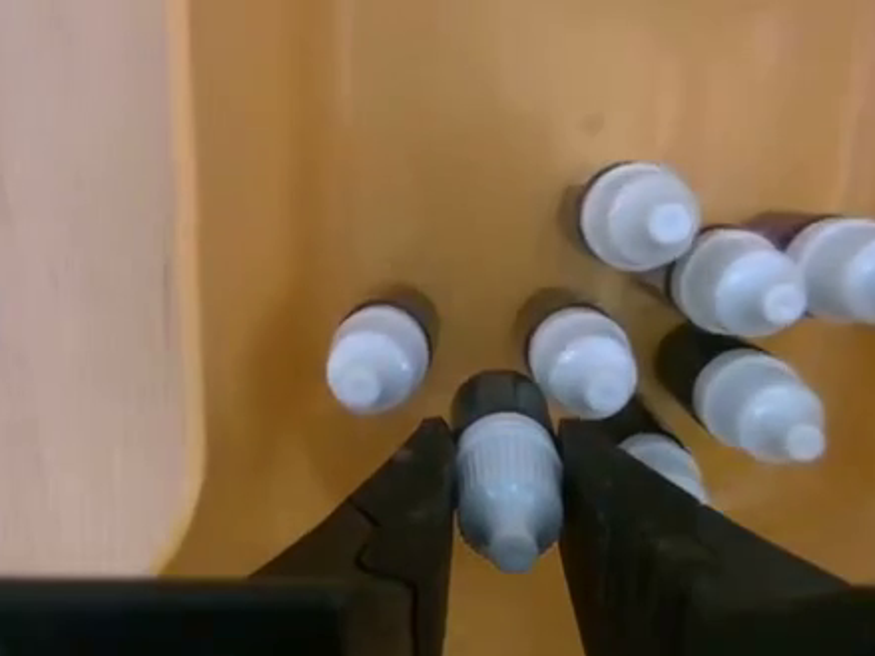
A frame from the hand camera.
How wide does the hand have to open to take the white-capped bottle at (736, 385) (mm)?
17 mm
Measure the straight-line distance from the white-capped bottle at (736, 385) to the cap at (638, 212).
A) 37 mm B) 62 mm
A
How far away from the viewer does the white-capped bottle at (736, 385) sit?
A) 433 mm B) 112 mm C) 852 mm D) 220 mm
B
